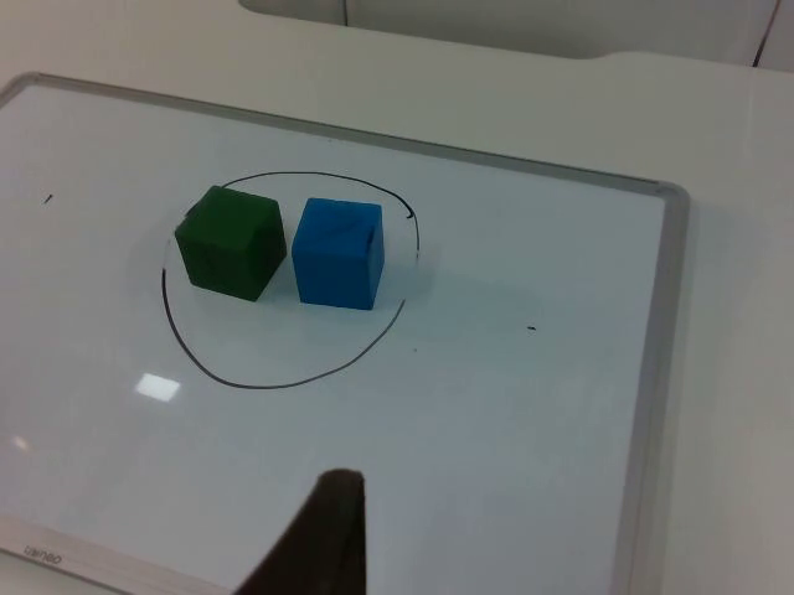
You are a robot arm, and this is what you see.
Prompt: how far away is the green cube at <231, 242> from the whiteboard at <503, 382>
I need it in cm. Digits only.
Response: 18.6

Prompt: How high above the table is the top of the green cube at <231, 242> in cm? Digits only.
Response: 5.3

